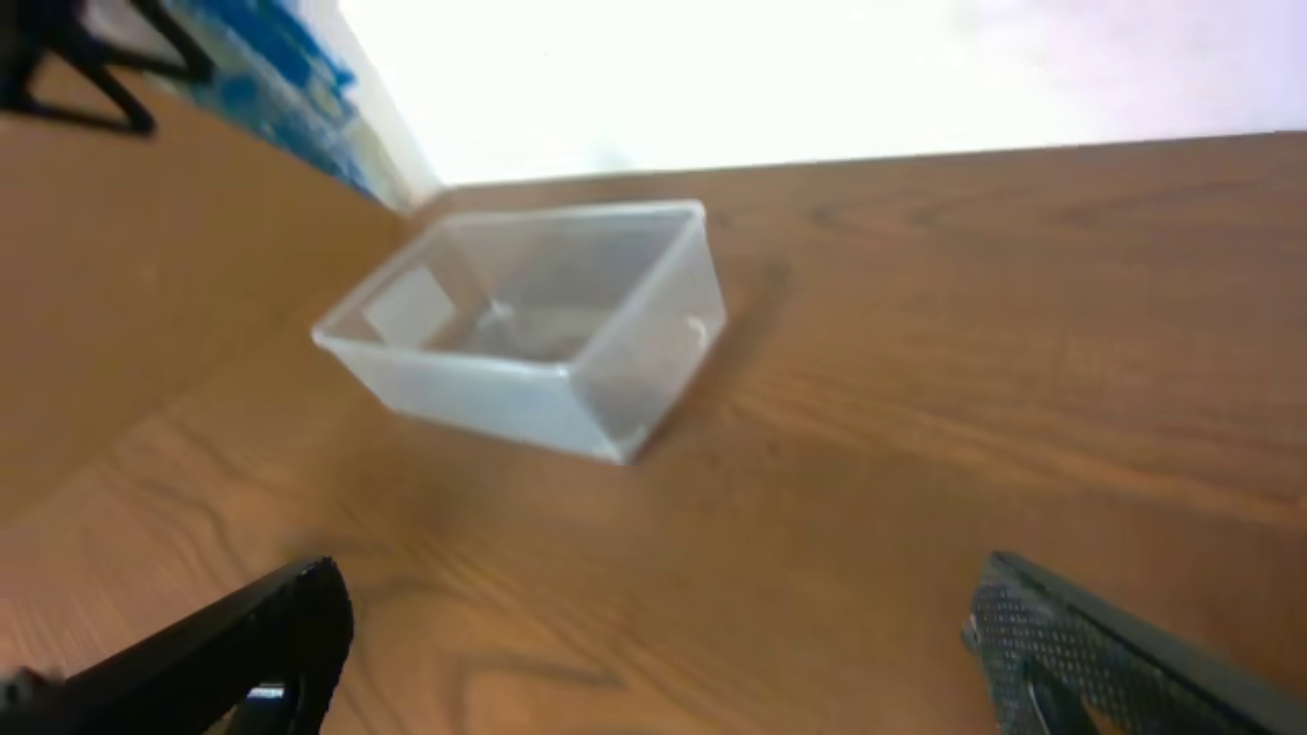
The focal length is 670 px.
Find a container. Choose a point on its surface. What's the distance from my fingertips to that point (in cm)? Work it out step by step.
Where the fingertips would meet: at (646, 608), depth ~ 9.5 cm
Container: at (527, 329), depth ~ 63.6 cm
Forward = object depth - fingertip depth = 63.6 - 9.5 = 54.1 cm
Right of the fingertips ~ -11.4 cm
Down from the fingertips ~ -6.8 cm
Total distance = sqrt(forward**2 + right**2 + down**2) = sqrt(54.1**2 + (-11.4)**2 + (-6.8)**2) = 55.7 cm
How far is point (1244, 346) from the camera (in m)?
0.339
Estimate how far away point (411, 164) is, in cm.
105.3
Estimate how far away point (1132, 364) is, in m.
0.357
